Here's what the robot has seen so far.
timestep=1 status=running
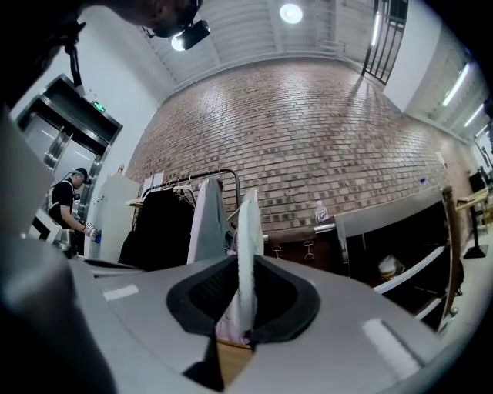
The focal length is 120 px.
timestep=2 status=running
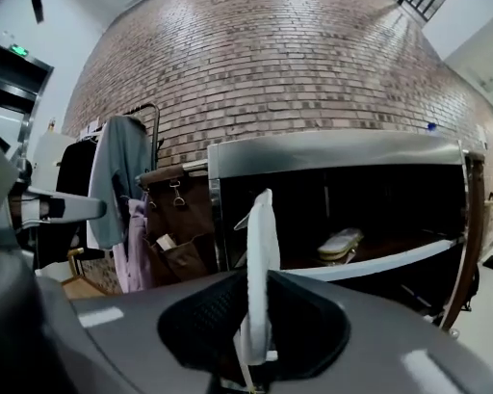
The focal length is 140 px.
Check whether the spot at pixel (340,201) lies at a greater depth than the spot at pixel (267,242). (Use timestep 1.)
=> Yep.
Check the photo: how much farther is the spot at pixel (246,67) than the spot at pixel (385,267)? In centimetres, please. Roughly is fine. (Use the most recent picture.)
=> 53
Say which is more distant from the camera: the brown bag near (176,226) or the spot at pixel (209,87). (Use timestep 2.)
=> spot at pixel (209,87)
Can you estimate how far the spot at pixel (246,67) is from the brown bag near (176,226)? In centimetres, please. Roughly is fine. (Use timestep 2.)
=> 102
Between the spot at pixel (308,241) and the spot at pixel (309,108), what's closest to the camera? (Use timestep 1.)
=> spot at pixel (308,241)
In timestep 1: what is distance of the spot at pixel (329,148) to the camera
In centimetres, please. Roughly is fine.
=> 89
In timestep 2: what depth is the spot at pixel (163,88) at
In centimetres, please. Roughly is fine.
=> 87
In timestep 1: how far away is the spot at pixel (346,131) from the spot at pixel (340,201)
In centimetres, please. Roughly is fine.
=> 80
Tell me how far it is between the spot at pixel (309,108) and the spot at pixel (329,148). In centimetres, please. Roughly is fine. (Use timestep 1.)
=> 67
